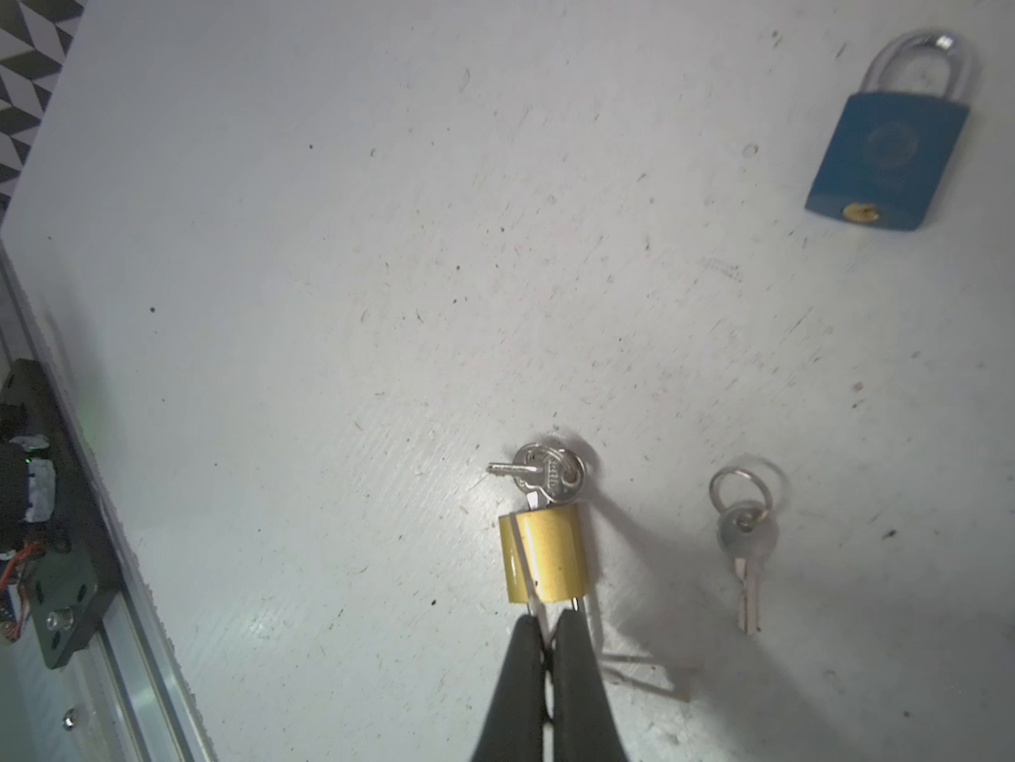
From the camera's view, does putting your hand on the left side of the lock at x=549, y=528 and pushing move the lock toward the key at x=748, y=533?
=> yes
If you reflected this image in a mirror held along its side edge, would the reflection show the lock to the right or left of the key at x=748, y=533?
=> right
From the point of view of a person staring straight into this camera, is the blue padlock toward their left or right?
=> left
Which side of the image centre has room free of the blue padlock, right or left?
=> left
